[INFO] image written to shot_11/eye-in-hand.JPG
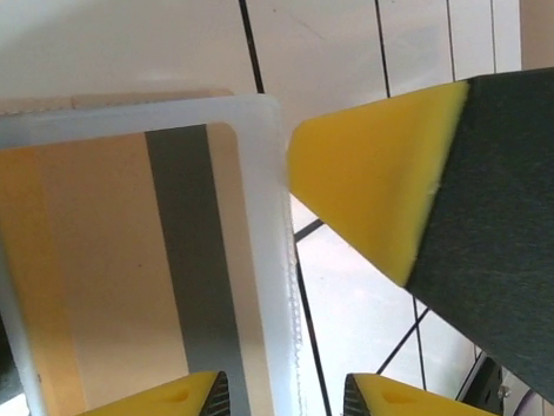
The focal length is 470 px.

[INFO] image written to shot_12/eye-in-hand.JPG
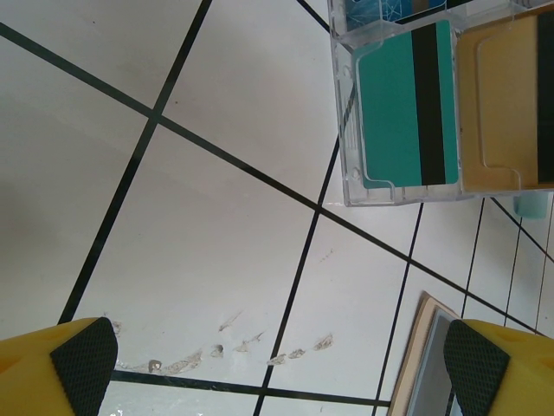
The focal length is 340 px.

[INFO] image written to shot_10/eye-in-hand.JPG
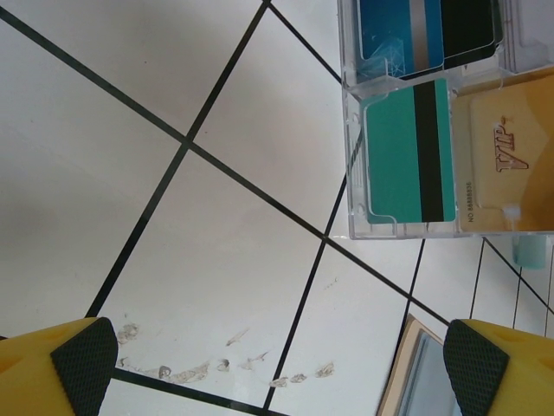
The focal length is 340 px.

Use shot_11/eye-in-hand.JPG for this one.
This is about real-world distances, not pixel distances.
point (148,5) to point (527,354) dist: 128 mm
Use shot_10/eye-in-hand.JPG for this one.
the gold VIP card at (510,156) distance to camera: 202 mm
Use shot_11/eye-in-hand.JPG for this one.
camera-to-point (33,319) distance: 105 mm
